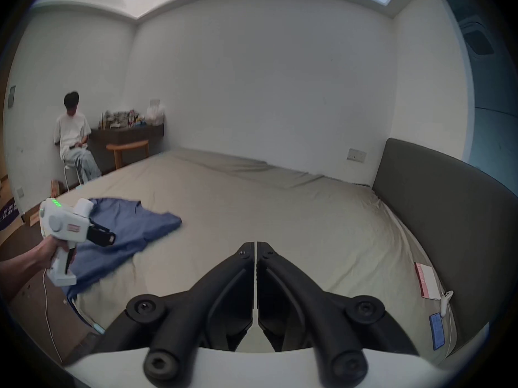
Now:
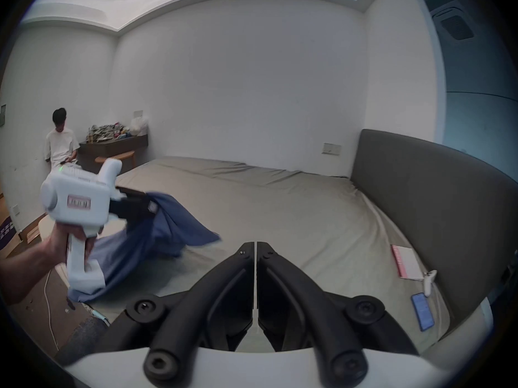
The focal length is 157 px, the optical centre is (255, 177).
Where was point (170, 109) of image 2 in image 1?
[189, 99]
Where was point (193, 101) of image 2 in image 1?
[214, 92]
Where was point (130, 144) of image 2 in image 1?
[145, 133]
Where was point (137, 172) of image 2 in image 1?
[149, 164]
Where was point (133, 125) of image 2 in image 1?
[148, 114]
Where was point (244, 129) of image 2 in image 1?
[268, 126]
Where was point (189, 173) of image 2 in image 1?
[207, 168]
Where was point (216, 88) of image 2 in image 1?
[240, 81]
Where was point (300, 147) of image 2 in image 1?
[324, 151]
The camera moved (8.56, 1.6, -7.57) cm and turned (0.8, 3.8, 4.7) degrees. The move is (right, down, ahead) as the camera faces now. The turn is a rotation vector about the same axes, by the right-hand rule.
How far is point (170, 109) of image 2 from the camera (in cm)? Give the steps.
Match in image 1: (189, 99)
Lens distortion: too large to triangulate
Depth by eye: about 142.6 cm
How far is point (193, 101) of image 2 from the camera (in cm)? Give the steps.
Match in image 1: (214, 92)
Lens distortion: too large to triangulate
Depth by eye: about 137.0 cm
